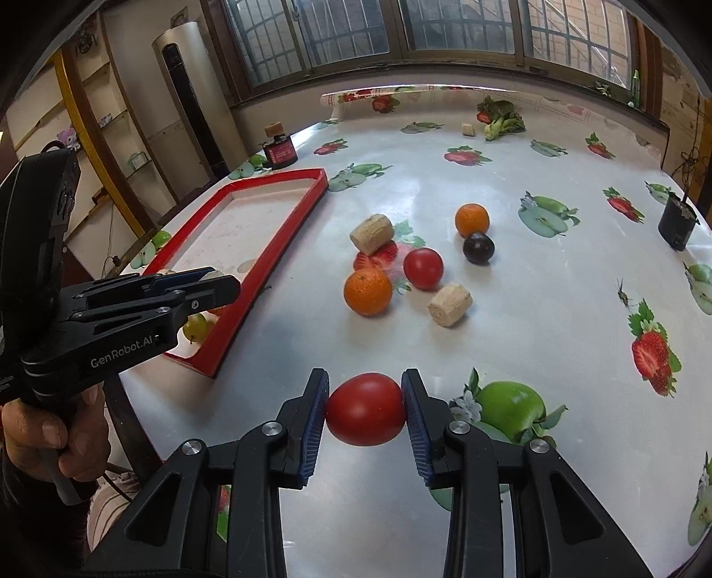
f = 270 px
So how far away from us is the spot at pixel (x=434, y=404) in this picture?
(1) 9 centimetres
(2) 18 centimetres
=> 1
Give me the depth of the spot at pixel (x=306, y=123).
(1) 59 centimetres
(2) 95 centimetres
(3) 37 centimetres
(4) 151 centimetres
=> 4
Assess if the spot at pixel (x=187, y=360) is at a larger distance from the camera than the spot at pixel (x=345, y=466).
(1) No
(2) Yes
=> 2
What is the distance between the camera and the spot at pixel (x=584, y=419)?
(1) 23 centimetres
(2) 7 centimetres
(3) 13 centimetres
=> 3
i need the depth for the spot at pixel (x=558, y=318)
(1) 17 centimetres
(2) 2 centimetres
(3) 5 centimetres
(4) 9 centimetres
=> 1
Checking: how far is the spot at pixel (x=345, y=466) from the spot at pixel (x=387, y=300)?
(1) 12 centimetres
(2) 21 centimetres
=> 1
